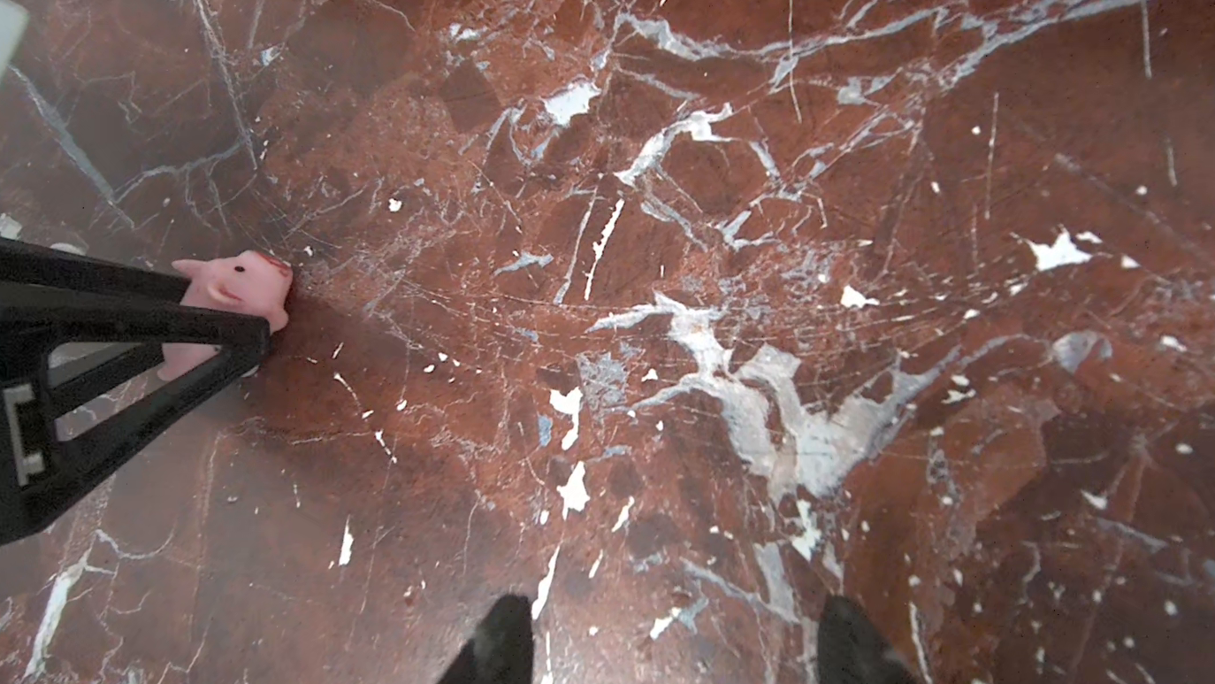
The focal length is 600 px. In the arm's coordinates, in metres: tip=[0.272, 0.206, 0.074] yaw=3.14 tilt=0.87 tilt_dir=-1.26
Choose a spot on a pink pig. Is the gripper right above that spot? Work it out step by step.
Pink pig: pixel (243, 283)
Going straight down, the gripper lands at: (750, 581)
Error right in the image: about -0.174 m
Error up in the image: about 0.090 m
Image right, in the arm's axes = (cos(yaw), sin(yaw)) = (cos(3.14), sin(3.14)) = (-1.000, 0.002)
Image up, in the arm's axes = (-sin(yaw), cos(yaw)) = (-0.002, -1.000)
Move = error right * image right + error up * image up = -0.174 * (-1.000, 0.002) + 0.090 * (-0.002, -1.000) = (0.174, -0.090) m
Target = tip + move = (0.272, 0.206) + (0.174, -0.090) = (0.446, 0.116) m
Distance to move = sqrt(0.174^2 + (-0.090)^2) = 0.196 m
Lined up (within 0.02 m)? 0.196 >= 0.02, so no
